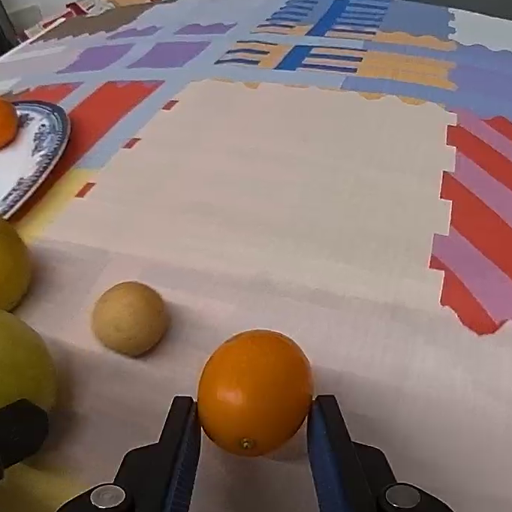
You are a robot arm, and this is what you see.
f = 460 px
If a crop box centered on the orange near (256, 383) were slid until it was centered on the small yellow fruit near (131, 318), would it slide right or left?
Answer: left
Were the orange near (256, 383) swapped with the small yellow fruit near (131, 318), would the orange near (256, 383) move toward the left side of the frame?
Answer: yes
